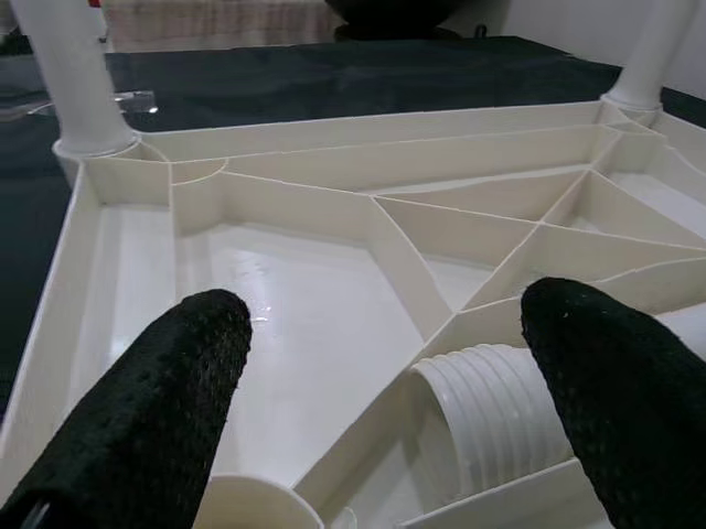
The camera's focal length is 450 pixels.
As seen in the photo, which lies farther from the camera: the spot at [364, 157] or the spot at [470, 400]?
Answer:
spot at [364, 157]
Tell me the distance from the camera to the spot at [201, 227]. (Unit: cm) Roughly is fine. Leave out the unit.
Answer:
26
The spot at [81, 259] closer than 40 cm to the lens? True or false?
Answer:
True
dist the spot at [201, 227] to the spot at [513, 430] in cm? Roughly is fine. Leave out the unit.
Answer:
20
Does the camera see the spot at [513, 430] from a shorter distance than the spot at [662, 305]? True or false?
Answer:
True
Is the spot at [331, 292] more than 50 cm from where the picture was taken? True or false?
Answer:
False
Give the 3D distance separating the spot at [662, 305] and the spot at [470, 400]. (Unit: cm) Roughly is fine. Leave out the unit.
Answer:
14
